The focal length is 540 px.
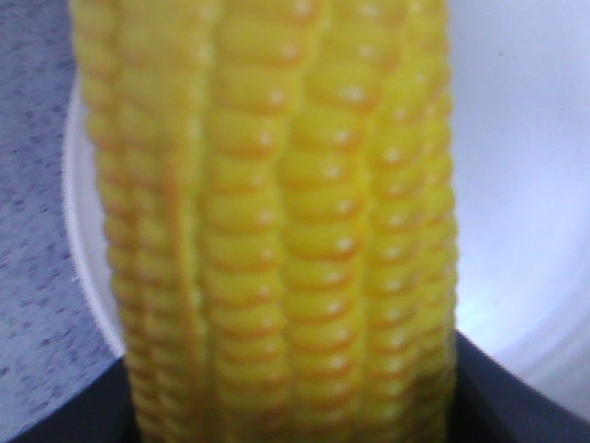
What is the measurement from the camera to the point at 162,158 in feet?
0.21

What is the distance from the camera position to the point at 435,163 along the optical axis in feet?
0.24

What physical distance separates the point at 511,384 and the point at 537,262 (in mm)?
103

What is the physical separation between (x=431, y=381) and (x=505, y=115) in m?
0.12

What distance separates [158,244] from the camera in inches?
2.69

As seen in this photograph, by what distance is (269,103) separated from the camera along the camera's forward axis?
0.06 meters

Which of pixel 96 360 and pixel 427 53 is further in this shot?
pixel 96 360

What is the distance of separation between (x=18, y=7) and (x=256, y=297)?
16.6 cm

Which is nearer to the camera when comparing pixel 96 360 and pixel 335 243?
pixel 335 243

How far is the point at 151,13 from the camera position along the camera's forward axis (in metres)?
0.06

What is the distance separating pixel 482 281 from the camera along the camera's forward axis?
177 millimetres

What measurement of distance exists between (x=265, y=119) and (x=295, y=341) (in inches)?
1.11

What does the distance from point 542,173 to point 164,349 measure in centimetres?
14.0

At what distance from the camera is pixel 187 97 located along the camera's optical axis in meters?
0.06

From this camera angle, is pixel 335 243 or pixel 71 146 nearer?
pixel 335 243

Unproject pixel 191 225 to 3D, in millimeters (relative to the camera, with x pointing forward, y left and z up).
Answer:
(66, 12, -1)

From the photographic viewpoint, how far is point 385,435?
7.7 cm

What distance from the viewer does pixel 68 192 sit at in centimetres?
16.6

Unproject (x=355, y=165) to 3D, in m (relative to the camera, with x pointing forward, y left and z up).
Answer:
(0.065, -0.007, 0.007)

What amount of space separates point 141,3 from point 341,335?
46 mm

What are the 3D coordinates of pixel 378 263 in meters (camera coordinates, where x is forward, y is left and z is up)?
(0.071, -0.011, -0.005)
